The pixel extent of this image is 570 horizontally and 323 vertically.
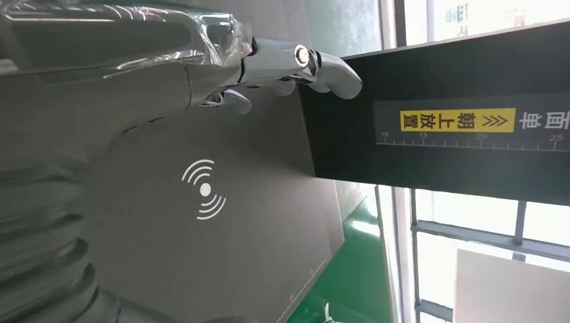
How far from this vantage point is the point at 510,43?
0.714 ft

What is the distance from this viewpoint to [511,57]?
22.0cm

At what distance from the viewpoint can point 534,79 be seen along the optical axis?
0.22 meters

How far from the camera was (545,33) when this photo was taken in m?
0.20

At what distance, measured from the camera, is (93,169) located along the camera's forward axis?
16.9cm
